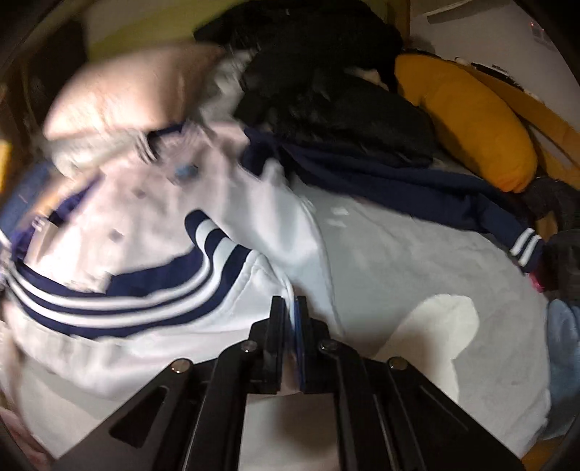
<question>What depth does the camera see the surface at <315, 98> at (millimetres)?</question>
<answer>337 millimetres</answer>
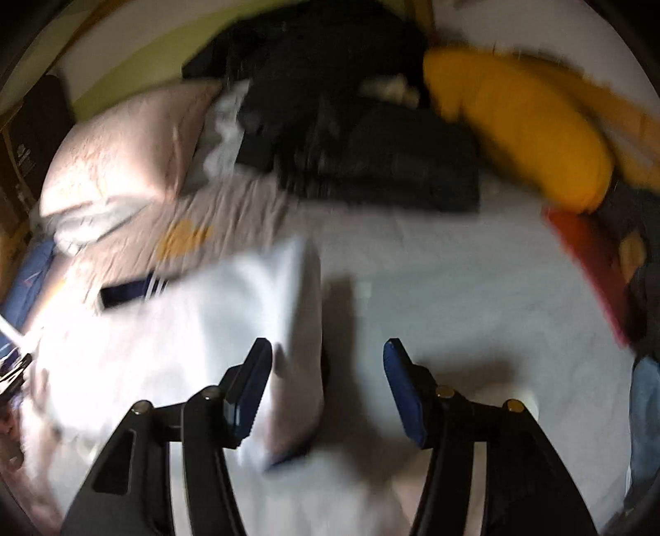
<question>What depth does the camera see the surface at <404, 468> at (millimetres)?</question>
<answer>126 millimetres</answer>
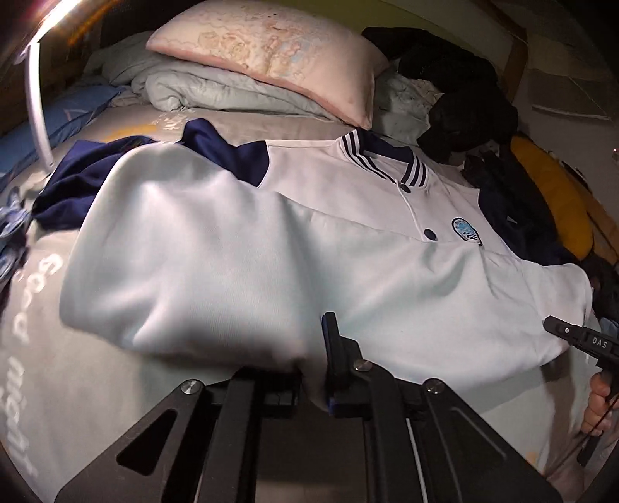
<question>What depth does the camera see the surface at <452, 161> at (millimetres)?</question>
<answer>557 millimetres</answer>
